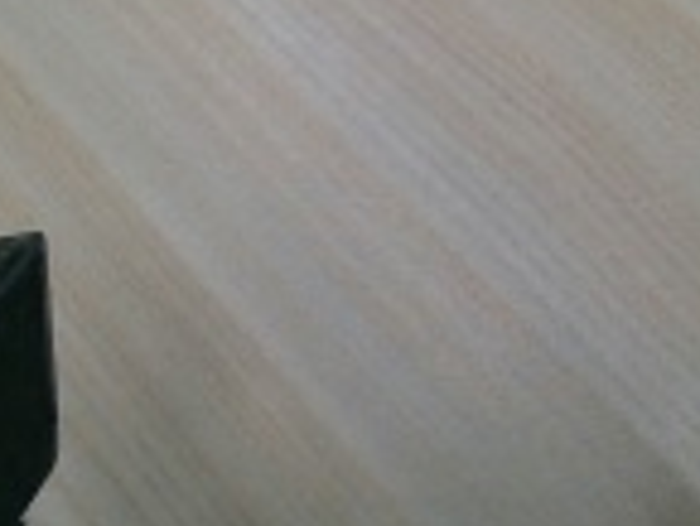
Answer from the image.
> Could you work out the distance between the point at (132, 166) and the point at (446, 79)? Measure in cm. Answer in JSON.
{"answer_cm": 4.5}
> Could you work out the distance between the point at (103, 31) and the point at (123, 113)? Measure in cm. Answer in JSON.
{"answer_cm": 1.5}
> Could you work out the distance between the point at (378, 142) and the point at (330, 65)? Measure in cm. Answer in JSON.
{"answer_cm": 1.5}
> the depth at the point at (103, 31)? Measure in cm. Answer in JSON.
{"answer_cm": 15.2}
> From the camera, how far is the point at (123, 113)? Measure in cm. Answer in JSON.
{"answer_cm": 14.6}
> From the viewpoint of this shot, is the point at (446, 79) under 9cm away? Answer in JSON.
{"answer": false}
